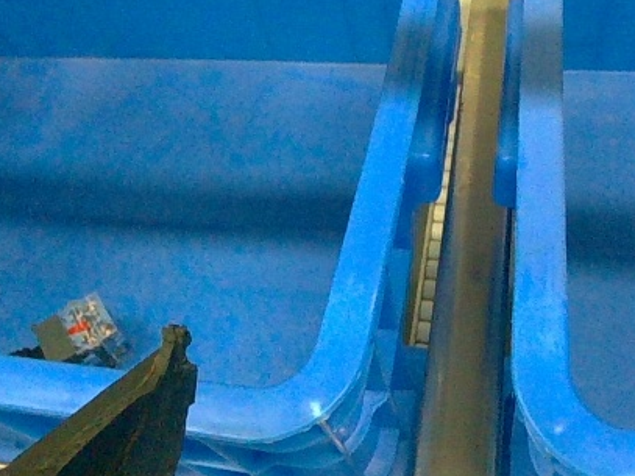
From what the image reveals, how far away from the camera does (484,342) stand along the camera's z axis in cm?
31.3

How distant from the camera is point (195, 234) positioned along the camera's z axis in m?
0.414

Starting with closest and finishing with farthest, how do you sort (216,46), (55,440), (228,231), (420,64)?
(55,440), (420,64), (228,231), (216,46)

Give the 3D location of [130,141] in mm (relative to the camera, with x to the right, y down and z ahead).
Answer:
(-134, -70, 470)

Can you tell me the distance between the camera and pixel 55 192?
1.512 feet

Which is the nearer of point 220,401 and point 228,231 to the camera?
point 220,401

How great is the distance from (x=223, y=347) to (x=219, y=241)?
0.075m

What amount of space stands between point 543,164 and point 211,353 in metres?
0.232

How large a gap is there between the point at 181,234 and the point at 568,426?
31.1 centimetres

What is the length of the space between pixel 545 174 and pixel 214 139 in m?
0.304

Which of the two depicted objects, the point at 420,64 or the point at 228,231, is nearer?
the point at 420,64

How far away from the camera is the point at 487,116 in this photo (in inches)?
15.62

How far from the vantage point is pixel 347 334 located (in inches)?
6.85

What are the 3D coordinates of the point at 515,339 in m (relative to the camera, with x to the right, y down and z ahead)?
(0.053, 0.027, 0.162)

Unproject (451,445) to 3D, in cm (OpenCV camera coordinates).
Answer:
(6.3, 9.7, 28.8)

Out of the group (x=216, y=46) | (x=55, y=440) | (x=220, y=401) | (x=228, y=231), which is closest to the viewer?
(x=55, y=440)

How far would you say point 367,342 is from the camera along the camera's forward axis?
0.566 feet

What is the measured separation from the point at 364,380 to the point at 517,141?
0.332 feet

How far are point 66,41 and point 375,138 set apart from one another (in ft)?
1.270

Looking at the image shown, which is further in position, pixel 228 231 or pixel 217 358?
pixel 228 231

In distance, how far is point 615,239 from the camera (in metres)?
0.347

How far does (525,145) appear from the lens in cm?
19.9

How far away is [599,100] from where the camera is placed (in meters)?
0.398
